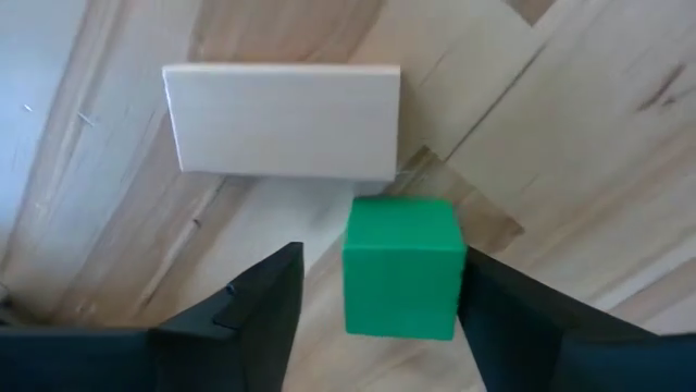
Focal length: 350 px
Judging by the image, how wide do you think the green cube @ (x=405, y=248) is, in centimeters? 3.0 centimeters
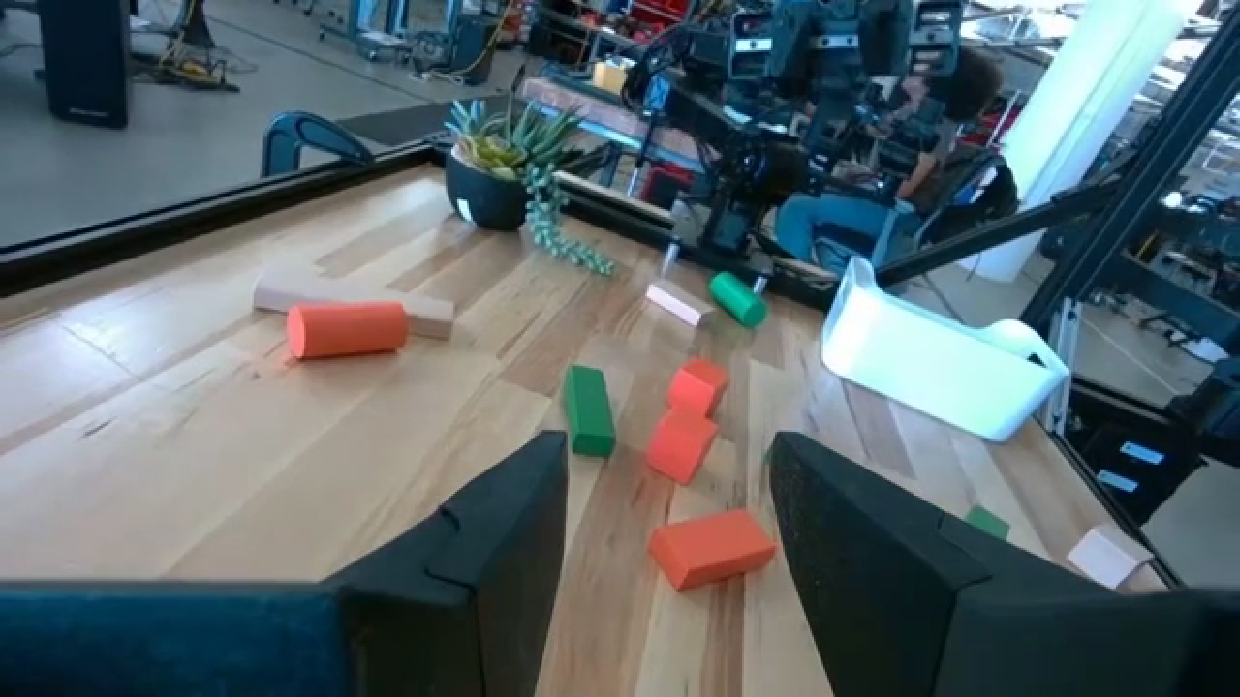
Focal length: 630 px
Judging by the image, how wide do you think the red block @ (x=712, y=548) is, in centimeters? 3.2 centimeters
